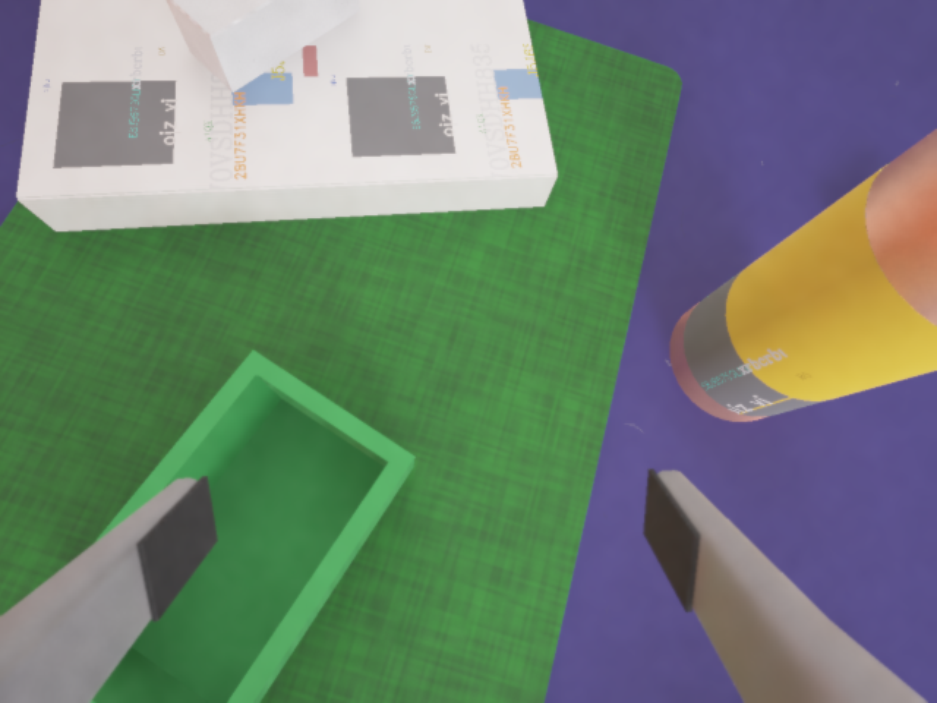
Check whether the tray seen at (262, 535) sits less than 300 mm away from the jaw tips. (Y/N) Y
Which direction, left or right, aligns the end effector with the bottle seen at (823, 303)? Horizontally, the bottle seen at (823, 303) is offset from the gripper to the right.
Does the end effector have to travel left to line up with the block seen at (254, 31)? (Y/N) Y
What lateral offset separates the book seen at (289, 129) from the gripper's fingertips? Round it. Taken left-right from the claw, the book seen at (289, 129) is located 8 cm to the left.
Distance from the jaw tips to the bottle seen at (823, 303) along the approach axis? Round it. Projected onto the approach axis, the distance from the fingertips to the bottle seen at (823, 303) comes to 6 cm.
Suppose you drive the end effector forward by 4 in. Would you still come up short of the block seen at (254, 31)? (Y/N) Y
